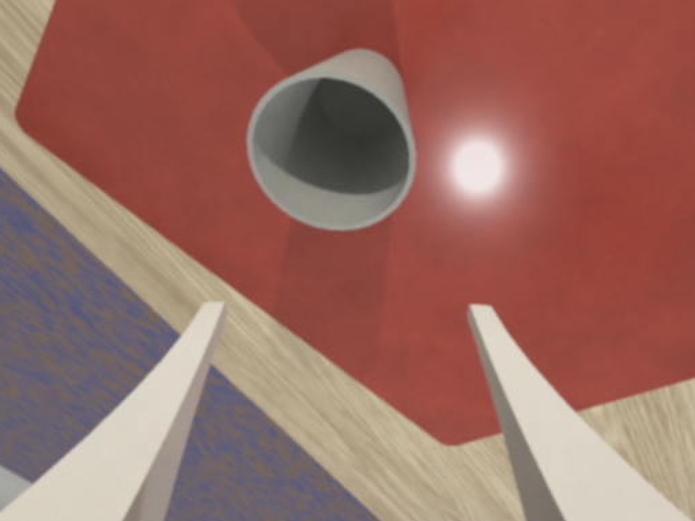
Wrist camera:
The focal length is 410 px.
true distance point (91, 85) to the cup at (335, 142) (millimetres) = 205
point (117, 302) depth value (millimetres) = 1809
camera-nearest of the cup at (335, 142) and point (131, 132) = cup at (335, 142)
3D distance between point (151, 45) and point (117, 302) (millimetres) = 1781
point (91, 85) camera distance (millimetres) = 318
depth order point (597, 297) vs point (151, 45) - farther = point (597, 297)
